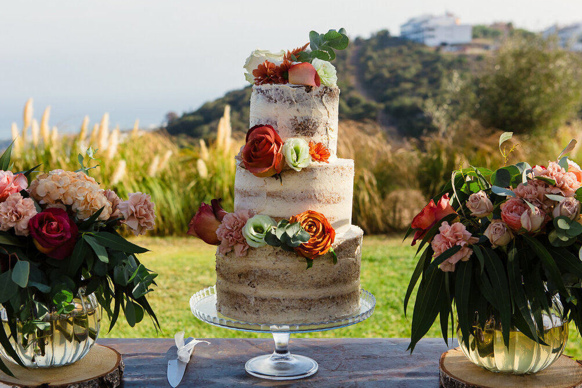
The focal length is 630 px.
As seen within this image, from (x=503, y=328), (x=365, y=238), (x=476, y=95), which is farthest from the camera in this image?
(x=476, y=95)

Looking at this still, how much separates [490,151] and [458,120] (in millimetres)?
6501

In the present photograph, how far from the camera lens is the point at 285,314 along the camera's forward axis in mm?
2643

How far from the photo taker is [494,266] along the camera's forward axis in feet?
7.18

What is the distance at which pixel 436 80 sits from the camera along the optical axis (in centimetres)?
2525

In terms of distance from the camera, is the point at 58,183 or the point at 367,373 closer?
the point at 58,183

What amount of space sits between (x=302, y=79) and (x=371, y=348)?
132 centimetres

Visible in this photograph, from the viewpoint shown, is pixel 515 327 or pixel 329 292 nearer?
pixel 515 327

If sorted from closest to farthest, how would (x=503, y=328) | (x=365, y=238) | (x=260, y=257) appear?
(x=503, y=328)
(x=260, y=257)
(x=365, y=238)

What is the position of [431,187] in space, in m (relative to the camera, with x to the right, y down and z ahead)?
(2.17, -0.11, 9.89)

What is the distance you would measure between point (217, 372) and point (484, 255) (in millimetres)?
1235

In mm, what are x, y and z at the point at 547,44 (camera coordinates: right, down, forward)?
(6089, -3542, 15349)

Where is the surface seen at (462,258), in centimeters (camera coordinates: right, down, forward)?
(60, 23, 223)

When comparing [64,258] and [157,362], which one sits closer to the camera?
[64,258]

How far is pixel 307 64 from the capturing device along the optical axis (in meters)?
2.71

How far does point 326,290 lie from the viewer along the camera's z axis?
2.68 meters

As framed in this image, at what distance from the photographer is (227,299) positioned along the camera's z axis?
9.00ft

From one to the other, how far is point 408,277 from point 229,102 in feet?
52.6

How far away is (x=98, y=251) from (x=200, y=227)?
0.56 m

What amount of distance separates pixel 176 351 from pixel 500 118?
45.3 ft

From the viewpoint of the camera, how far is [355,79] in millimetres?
26197

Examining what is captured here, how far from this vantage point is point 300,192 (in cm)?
268

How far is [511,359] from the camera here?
7.86 ft
